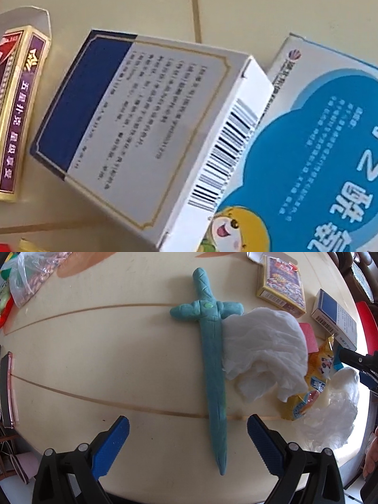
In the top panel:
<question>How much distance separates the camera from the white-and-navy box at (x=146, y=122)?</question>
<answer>10.8 centimetres</answer>
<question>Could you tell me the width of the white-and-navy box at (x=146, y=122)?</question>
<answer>6.0 centimetres</answer>
